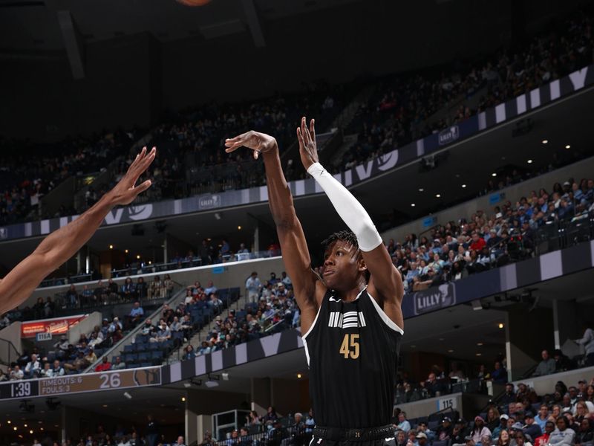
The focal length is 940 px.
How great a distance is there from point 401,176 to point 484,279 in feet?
42.4

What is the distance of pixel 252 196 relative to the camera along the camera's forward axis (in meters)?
40.0

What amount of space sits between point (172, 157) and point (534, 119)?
19870 millimetres

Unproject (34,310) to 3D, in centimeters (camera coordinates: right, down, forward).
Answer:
(-1117, 371, 4019)

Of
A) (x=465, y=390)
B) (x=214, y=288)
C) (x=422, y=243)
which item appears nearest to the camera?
(x=465, y=390)

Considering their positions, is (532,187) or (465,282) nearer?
(465,282)

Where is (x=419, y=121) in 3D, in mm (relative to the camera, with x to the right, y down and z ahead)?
(4978, -4106, 38250)

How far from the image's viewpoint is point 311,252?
146ft

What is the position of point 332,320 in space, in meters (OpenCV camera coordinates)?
(0.20, 0.54, 5.29)

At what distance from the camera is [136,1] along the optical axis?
48.4m

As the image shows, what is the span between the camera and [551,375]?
23047mm

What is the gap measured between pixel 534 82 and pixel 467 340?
8972mm

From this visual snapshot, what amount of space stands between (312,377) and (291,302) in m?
25.6

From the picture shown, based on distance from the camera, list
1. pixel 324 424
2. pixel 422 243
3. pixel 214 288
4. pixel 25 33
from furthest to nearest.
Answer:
1. pixel 25 33
2. pixel 214 288
3. pixel 422 243
4. pixel 324 424

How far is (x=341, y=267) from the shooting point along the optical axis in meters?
5.33

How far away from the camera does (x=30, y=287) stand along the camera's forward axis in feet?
13.8

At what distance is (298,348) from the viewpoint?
94.4 ft

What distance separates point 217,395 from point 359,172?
1041cm

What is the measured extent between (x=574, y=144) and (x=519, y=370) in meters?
12.7

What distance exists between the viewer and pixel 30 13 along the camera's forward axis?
49.7 m

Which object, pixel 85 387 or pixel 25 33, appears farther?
pixel 25 33

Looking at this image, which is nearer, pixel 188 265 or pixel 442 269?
pixel 442 269

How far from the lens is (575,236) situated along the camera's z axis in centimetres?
2258
